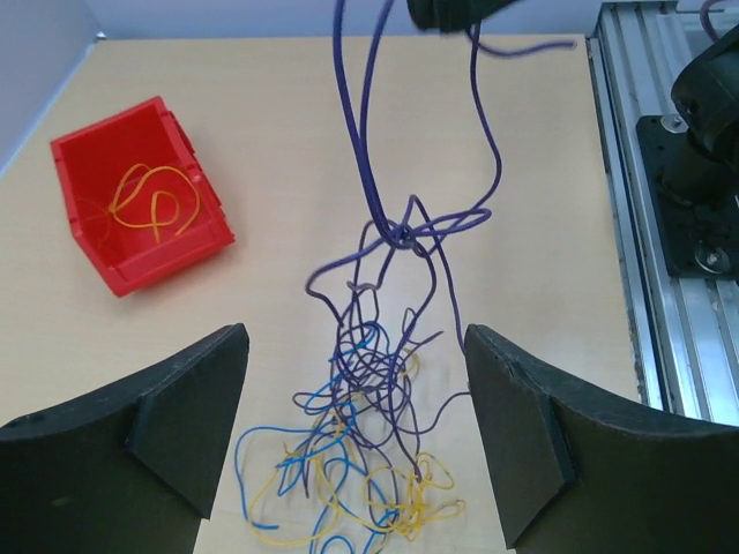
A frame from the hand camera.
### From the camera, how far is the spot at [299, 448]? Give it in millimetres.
Estimated at 355 mm.

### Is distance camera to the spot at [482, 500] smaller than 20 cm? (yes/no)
No

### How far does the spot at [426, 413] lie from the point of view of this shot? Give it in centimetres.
Looks like 36.1 cm.

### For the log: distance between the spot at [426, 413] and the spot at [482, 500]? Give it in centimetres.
About 7.3 cm.

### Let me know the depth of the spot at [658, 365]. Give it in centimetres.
It's roughly 37.4 cm from the lens.

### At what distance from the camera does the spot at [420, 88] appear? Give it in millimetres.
Its depth is about 558 mm.

